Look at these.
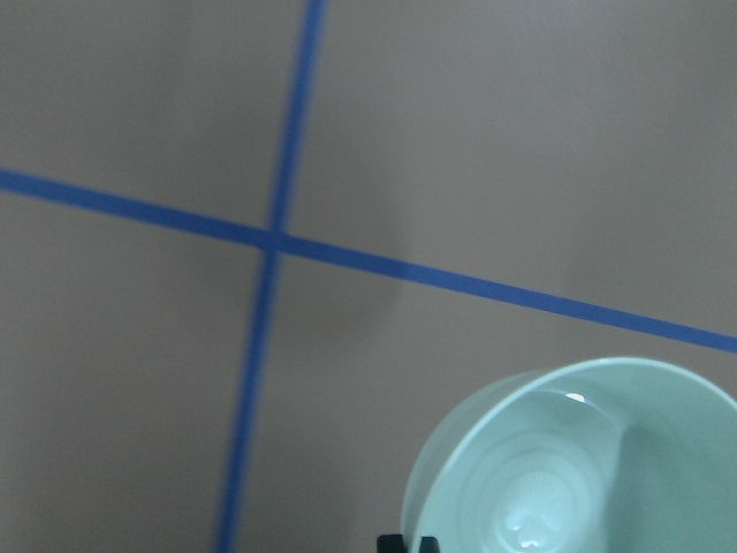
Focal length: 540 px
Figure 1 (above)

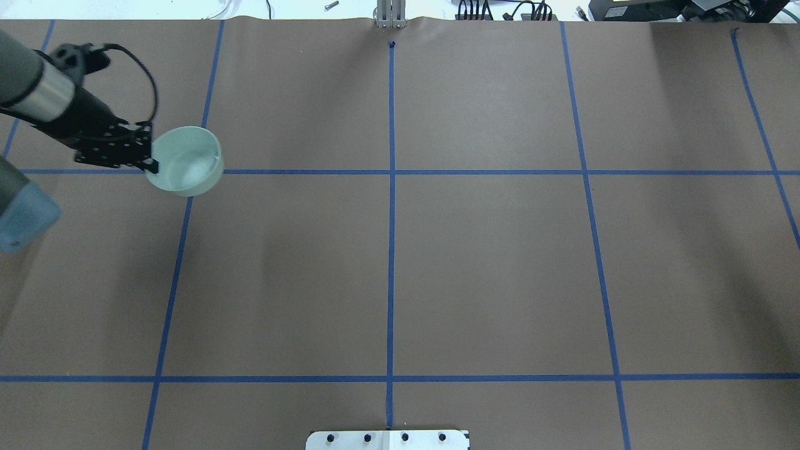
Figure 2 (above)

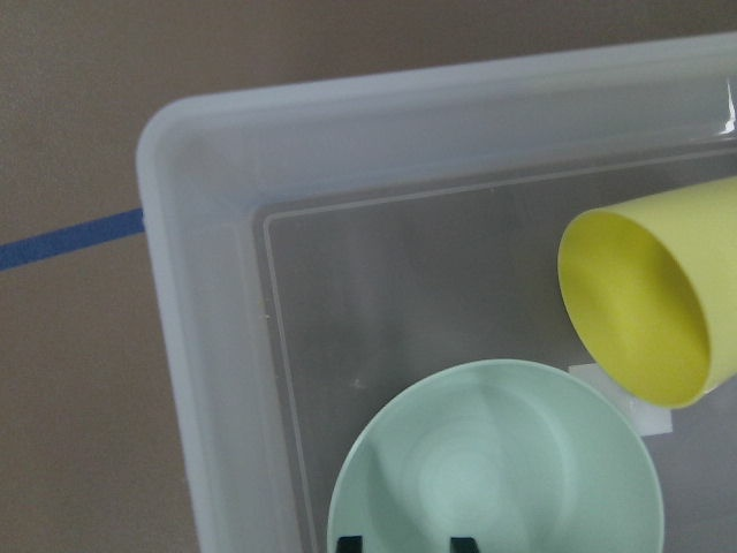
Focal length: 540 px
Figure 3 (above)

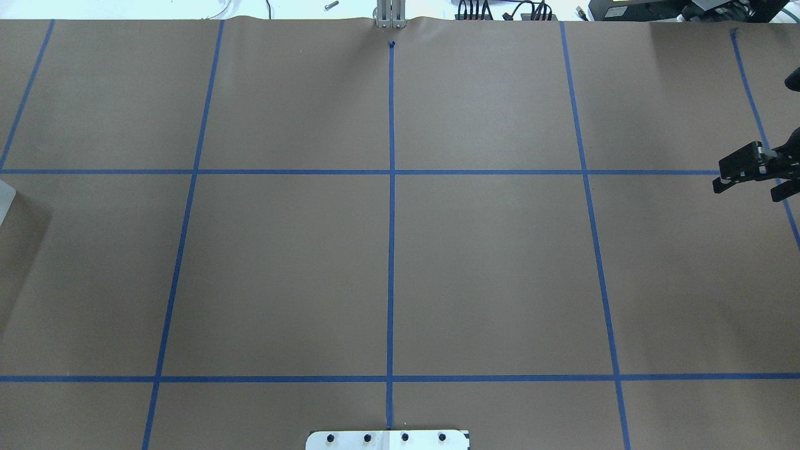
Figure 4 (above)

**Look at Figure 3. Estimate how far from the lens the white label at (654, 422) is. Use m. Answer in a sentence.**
The camera sees the white label at (654, 422) at a depth of 0.238m.

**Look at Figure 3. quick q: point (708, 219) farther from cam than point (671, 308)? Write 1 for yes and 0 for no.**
0

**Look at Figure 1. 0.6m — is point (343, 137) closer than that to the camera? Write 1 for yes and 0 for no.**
1

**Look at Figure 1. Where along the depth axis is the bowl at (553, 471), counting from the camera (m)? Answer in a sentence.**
Looking through the camera, the bowl at (553, 471) is about 0.205m away.

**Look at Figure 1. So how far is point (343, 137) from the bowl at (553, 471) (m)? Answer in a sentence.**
Taking depth into account, point (343, 137) and the bowl at (553, 471) are 0.179m apart.

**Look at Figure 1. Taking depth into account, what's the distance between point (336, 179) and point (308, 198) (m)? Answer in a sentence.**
The distance of point (336, 179) from point (308, 198) is about 0.018m.

